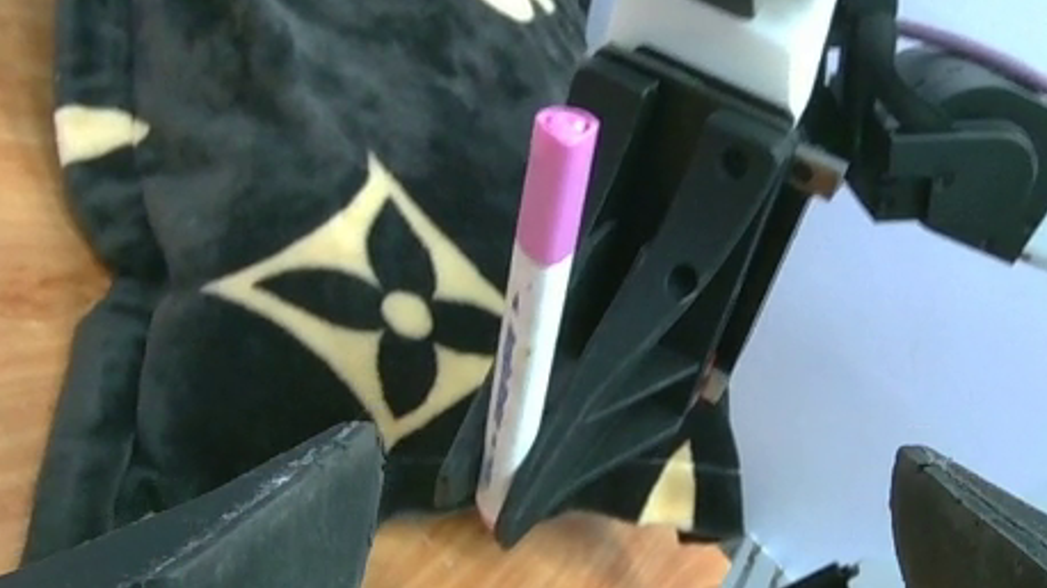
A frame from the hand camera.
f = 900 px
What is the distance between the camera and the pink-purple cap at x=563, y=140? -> Roughly 7 inches
